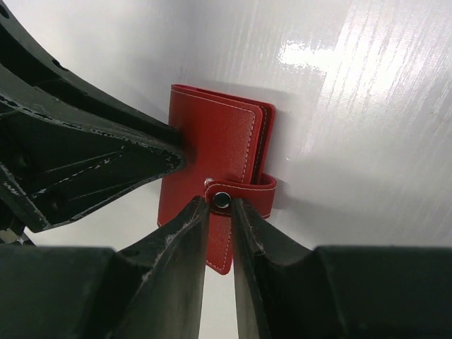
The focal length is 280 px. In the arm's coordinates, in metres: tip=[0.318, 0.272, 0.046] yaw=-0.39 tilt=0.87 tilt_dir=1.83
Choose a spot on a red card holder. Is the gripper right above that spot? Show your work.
Red card holder: pixel (224, 128)
Where the gripper would land: (221, 202)
Offset right in the picture ≈ -0.006 m
Offset up in the picture ≈ 0.039 m
Picture right, in the arm's axes = (cos(yaw), sin(yaw)) = (cos(-0.39), sin(-0.39)) = (0.925, -0.380)
Picture up, in the arm's axes = (-sin(yaw), cos(yaw)) = (0.380, 0.925)
Move = offset right × picture right + offset up × picture up = -0.006 × (0.925, -0.380) + 0.039 × (0.380, 0.925) = (0.009, 0.038) m
New position = tip + move = (0.318, 0.272) + (0.009, 0.038) = (0.327, 0.310) m
Length of the move = √(0.009² + 0.038²) = 0.039 m
Lined up (within 0.02 m)? 0.039 ≥ 0.02, so no
